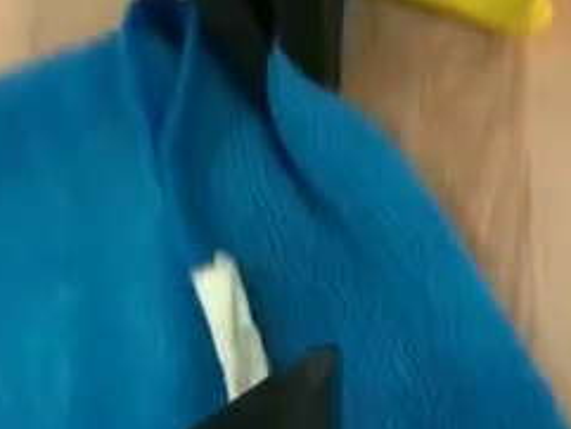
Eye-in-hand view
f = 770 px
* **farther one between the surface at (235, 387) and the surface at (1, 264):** The surface at (1, 264).
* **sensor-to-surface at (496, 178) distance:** 148mm.
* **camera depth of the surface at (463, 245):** 145mm.
